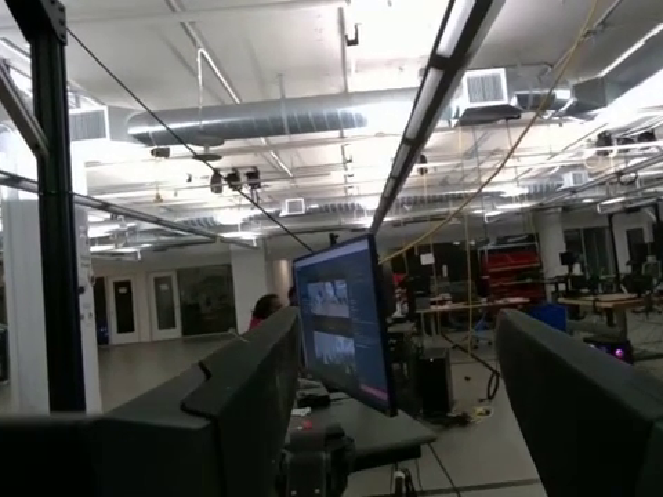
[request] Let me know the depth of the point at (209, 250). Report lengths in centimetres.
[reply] About 551.1 cm.
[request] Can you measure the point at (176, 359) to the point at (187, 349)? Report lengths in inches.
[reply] Best guess: 8.1 in.
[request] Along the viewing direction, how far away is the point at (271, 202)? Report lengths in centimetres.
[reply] About 547.4 cm.
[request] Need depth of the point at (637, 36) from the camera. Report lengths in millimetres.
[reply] I'd say 3363 mm.
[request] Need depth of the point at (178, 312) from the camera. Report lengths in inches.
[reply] Around 213.2 in.
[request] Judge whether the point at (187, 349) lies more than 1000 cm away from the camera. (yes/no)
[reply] No.
